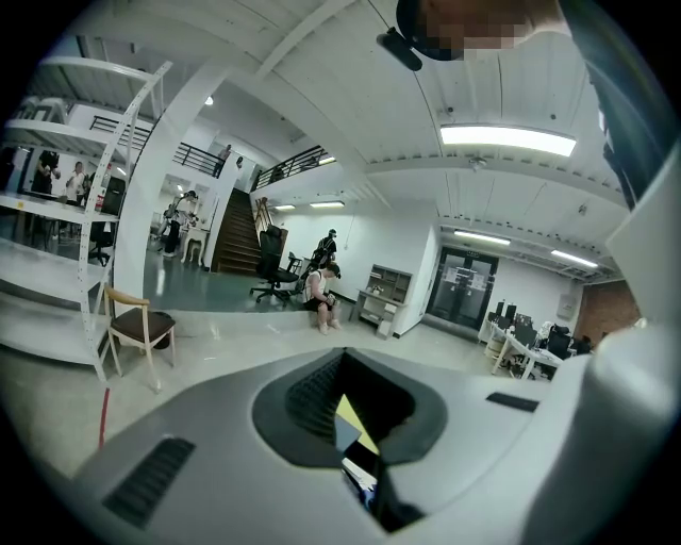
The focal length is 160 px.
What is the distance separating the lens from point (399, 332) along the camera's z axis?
9.395 feet

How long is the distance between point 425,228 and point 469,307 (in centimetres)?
315.6

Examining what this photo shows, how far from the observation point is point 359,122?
4.872ft

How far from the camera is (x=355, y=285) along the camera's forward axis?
137.11 inches

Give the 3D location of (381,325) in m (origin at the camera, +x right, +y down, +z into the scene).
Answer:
(0.711, 0.953, 2.722)

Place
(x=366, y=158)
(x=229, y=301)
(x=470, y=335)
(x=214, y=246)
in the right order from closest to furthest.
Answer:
(x=229, y=301) → (x=366, y=158) → (x=214, y=246) → (x=470, y=335)

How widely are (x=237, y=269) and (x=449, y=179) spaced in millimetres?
4114

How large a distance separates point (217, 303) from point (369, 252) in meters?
2.86

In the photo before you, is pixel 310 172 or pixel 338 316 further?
pixel 310 172

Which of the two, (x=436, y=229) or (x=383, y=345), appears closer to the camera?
(x=383, y=345)

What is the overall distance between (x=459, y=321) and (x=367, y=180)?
15.312ft

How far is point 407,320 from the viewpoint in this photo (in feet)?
9.86

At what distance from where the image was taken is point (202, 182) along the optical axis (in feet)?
11.37

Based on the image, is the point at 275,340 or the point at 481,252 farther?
the point at 481,252

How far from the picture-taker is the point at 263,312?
1749 millimetres

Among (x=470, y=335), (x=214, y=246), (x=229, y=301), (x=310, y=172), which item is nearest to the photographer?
(x=229, y=301)

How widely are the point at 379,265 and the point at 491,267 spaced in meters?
3.69

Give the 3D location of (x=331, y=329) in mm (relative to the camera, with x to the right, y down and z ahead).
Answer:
(-162, 941, 2513)

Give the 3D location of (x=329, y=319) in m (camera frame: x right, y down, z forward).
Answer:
(-0.201, 0.802, 2.590)

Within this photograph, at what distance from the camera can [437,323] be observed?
4.42 meters

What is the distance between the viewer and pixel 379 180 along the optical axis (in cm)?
258.9

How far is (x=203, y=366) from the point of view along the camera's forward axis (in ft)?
3.11

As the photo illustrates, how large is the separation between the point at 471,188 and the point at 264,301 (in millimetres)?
3517
